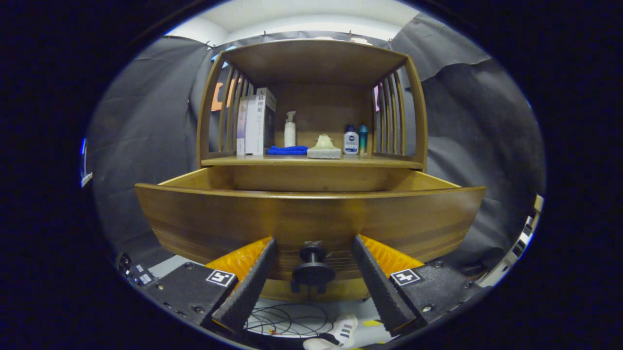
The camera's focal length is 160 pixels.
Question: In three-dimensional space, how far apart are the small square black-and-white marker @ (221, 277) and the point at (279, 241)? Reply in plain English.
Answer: 3.4 inches or so.

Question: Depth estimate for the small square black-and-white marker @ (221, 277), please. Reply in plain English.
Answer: Its depth is about 2.2 inches.

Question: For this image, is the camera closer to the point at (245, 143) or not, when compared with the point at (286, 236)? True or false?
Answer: False

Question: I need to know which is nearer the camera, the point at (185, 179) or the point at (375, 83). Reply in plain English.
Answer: The point at (185, 179) is closer.

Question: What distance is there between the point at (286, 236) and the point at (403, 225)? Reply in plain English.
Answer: Close to 4.9 inches.

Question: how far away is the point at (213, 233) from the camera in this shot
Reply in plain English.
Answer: Roughly 5.4 inches from the viewpoint.

